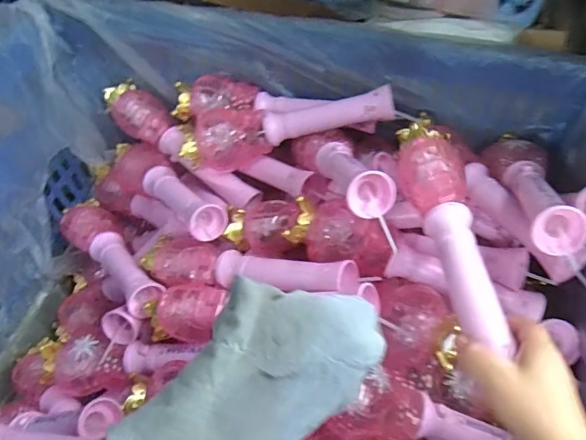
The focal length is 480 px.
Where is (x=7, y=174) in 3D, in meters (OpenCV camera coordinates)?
(-0.392, -0.063, 0.694)

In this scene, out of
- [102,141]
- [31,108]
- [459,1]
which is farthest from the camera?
[102,141]

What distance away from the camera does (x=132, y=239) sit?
0.859 m

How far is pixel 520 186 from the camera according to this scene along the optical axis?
54.7 cm

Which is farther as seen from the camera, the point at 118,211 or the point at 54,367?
the point at 118,211

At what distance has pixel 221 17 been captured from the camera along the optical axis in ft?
2.264

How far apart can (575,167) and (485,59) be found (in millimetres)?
184

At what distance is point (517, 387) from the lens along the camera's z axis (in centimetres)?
31.1

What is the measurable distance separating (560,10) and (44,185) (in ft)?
2.885

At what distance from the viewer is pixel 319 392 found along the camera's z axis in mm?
360

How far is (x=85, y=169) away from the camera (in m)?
0.878

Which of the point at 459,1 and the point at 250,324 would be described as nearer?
the point at 250,324

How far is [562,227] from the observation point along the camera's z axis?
0.448 metres

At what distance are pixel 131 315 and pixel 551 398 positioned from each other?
511mm

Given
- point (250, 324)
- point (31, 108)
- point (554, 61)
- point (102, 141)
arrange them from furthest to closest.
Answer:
point (102, 141)
point (31, 108)
point (554, 61)
point (250, 324)

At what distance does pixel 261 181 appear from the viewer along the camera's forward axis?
0.738 meters

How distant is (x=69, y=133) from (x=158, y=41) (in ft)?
0.693

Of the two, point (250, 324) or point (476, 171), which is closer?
point (250, 324)

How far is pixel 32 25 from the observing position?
2.306ft

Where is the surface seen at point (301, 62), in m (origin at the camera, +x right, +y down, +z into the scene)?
(0.014, -0.227, 0.689)

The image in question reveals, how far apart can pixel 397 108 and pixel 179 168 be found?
0.358m

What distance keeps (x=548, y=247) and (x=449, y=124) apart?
0.965ft

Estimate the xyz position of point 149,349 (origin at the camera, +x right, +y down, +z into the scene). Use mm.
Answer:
(-188, 171, 648)
